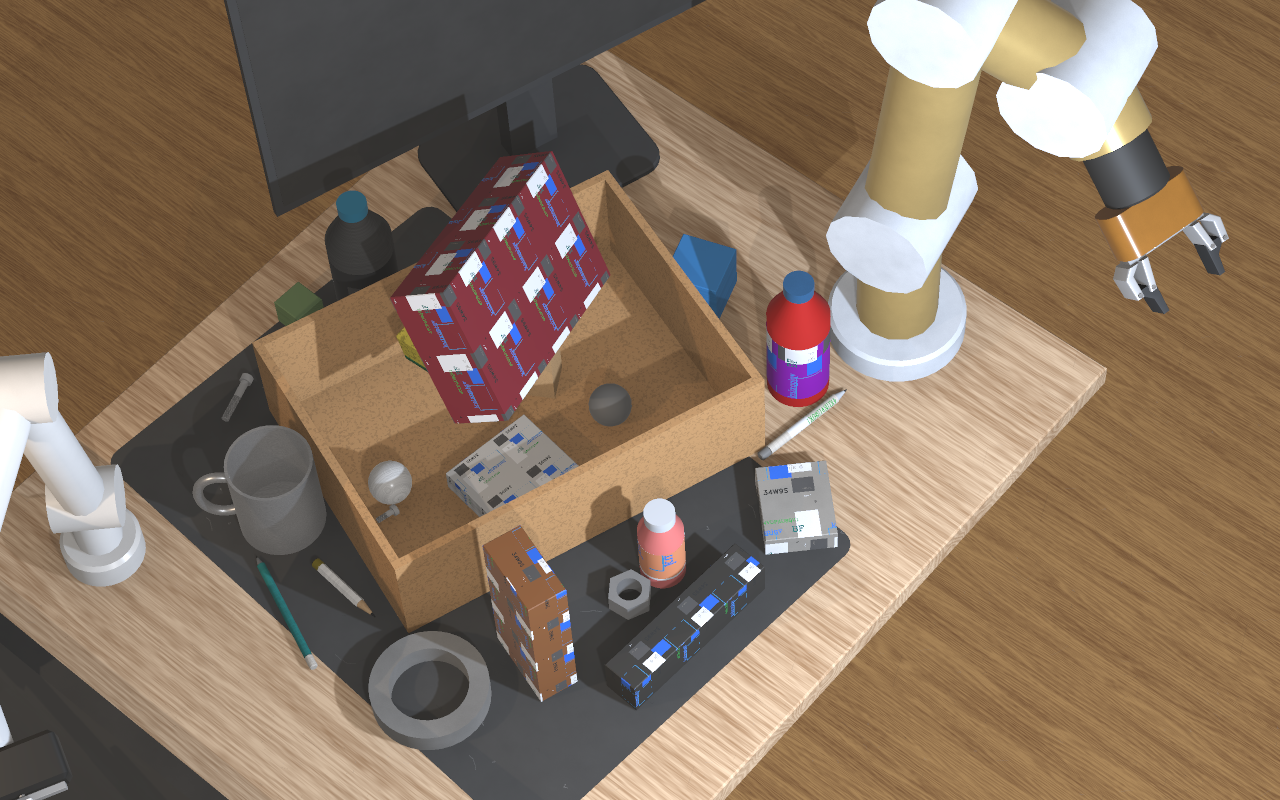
> Work out which of the pencil at [341, 585] and point [1180, 129] is closer to the camera.
pencil at [341, 585]
> Depth of point [147, 283] from the viewer, in centimetres? Just the number.
419
> What's the distance to the pen at [800, 425] from the camera position, in centimetres? Just the number.
294
> Straight-line distance, the pen at [800, 425] to the pencil at [341, 585], in centimetres? Just the number.
48
> 450 centimetres — is point [1146, 21] closer than that to the camera? True or false?
True.
